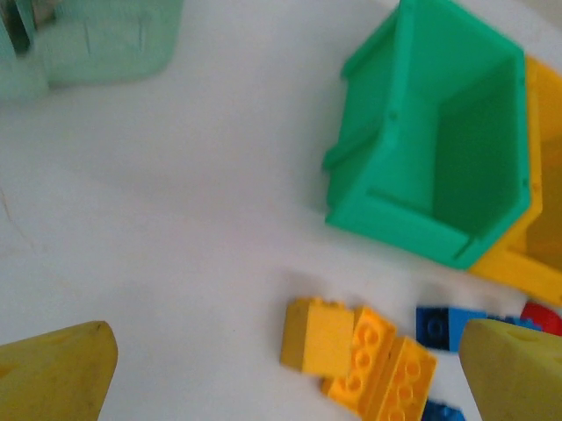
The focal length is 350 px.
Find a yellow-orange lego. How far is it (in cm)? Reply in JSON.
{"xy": [319, 326], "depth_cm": 20.0}
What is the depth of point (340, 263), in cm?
25.1
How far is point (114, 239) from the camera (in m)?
0.196
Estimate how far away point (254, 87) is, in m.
0.257
